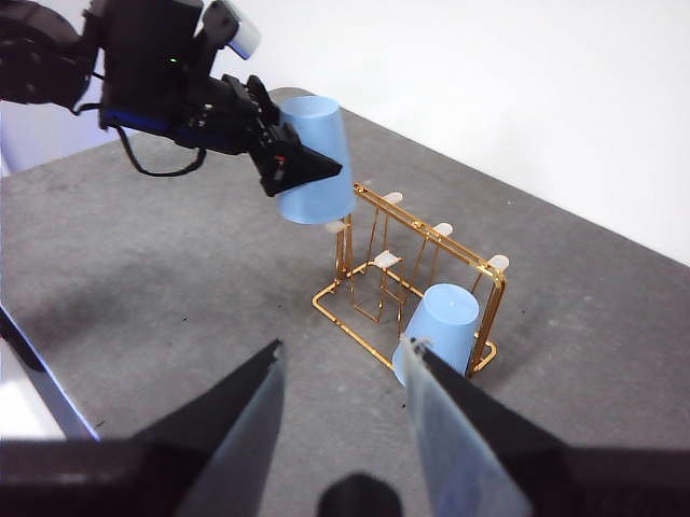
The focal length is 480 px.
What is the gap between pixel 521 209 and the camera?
33.57 inches

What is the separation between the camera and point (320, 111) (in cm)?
44.6

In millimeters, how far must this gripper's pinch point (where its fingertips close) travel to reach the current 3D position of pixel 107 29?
333

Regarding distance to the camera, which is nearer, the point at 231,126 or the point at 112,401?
the point at 231,126

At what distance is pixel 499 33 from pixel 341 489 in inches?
28.18

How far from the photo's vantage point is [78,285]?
0.65m

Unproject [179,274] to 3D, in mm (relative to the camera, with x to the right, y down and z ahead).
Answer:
(-243, 24, 681)

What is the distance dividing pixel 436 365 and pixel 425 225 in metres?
0.42

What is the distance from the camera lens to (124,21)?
0.34 meters

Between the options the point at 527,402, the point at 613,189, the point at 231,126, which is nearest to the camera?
the point at 231,126

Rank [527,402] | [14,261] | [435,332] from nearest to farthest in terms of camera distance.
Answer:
[435,332], [527,402], [14,261]

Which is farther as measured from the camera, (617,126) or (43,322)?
(617,126)

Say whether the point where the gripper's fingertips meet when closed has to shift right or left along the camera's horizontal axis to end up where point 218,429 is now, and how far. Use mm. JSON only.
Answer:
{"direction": "left", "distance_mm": 23}

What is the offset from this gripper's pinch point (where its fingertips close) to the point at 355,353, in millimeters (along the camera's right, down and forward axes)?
(2, 95, 469)

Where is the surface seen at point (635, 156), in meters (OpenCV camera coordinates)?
(0.431, -0.154, 0.748)

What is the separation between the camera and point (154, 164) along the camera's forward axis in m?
0.87

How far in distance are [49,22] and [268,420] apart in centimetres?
37.3

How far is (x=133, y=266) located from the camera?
2.246ft

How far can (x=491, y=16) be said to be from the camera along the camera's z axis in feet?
2.58

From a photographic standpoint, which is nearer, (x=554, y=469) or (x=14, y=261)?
(x=554, y=469)

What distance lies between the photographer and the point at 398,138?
3.319 feet

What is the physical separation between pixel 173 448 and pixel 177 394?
529mm

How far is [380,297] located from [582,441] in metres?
0.29

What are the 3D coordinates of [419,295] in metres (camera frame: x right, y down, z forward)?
(0.093, 0.054, 0.678)

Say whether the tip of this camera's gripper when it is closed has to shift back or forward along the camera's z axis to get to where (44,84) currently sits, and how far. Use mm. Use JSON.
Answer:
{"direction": "forward", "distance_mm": 223}

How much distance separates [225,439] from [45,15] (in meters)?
0.39

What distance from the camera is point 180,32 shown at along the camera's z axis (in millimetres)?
352
